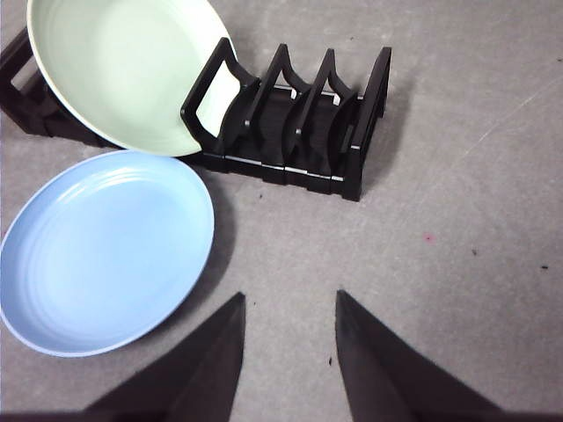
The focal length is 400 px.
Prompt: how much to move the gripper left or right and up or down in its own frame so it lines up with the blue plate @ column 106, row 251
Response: 16.8 centimetres left, 9.6 centimetres down

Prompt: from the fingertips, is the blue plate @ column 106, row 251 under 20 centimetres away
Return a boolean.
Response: False

